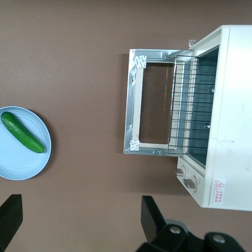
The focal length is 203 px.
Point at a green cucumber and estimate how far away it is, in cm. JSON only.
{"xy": [22, 133], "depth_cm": 57.9}
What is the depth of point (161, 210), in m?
0.632
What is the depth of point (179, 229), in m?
0.093
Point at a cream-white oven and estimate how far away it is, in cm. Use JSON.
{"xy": [238, 105], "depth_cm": 37.6}
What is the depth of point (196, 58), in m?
0.509
